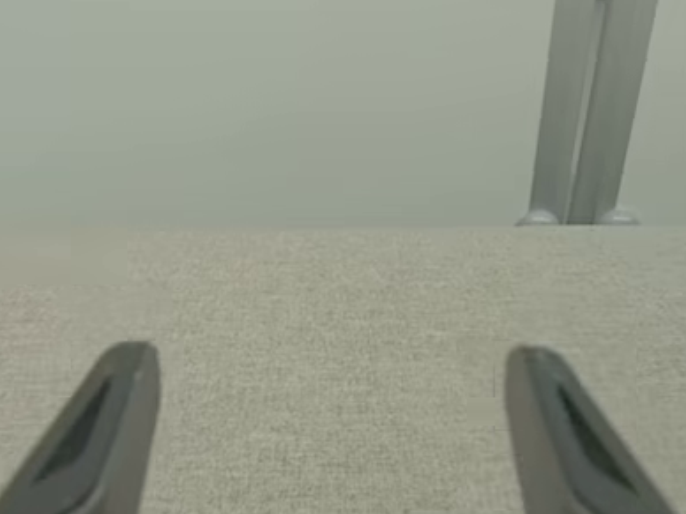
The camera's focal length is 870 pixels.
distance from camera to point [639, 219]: 30.7 inches
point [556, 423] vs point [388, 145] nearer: point [556, 423]
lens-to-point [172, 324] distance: 14.1 inches
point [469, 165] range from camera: 29.6 inches
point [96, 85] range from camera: 27.9 inches
